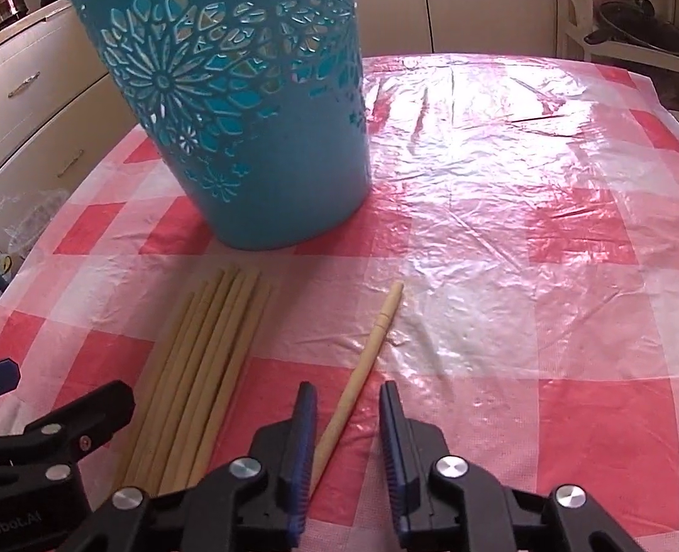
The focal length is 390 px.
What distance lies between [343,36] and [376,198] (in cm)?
8.8

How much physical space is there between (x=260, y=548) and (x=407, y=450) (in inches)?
1.54

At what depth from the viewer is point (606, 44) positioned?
1.901ft

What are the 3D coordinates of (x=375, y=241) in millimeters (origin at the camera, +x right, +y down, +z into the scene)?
(16, -16, 179)

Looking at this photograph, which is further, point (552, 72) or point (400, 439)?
point (552, 72)

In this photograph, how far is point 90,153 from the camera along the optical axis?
3.538ft

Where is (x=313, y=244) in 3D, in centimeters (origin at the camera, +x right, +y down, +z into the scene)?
(-1.3, -1.5, 18.7)

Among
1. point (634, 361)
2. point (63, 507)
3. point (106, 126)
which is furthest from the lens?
point (106, 126)

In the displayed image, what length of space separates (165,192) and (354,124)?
161 millimetres

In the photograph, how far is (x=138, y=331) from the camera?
0.568 feet

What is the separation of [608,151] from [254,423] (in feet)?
0.799

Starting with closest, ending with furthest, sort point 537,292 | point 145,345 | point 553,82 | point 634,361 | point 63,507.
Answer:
point 63,507 < point 634,361 < point 537,292 < point 145,345 < point 553,82

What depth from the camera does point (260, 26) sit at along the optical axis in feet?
0.356

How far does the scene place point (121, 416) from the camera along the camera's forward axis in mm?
118

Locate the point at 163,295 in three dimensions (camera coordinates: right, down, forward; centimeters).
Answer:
(-9.1, 0.9, 18.6)

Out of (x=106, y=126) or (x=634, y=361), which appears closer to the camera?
(x=634, y=361)

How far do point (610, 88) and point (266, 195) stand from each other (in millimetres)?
300

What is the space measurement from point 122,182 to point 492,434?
32.5 cm

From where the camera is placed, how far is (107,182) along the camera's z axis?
0.296 m

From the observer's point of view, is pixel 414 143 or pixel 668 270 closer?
pixel 668 270

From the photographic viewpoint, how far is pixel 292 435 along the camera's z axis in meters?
0.089

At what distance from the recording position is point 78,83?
0.973m

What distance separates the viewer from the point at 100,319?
0.185 meters
